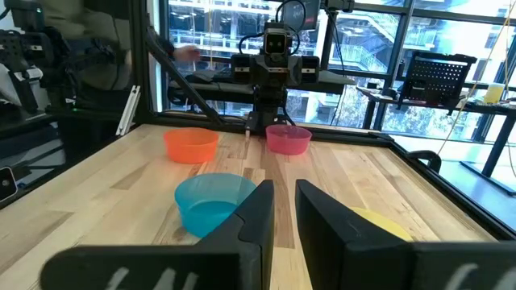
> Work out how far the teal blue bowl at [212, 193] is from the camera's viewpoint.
41.2cm
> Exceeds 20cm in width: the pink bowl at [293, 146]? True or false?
False
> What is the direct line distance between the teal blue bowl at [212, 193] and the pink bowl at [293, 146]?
28.9cm
